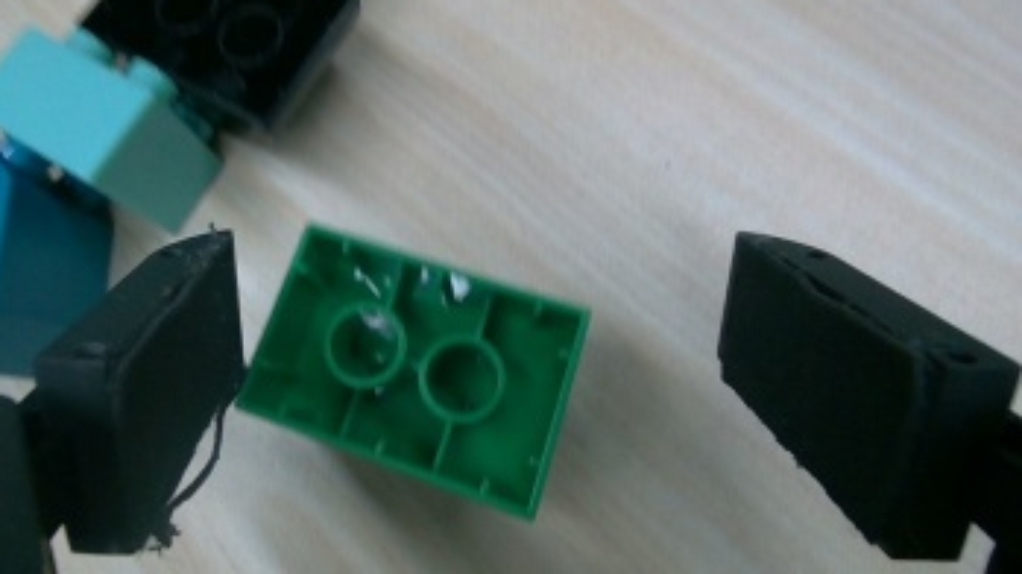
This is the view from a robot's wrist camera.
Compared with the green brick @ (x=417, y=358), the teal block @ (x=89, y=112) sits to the left in the photo.
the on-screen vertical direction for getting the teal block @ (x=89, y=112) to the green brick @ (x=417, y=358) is down
